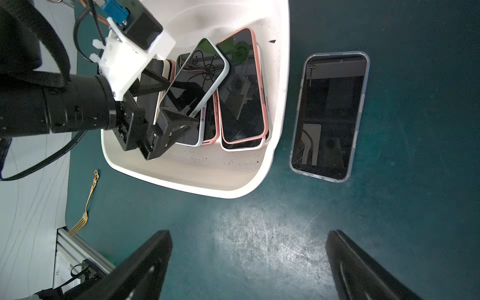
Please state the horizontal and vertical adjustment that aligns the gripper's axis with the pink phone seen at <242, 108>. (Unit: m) 0.004 m to the left; 0.024 m up
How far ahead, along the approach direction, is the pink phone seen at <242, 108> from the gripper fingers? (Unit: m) 0.182 m
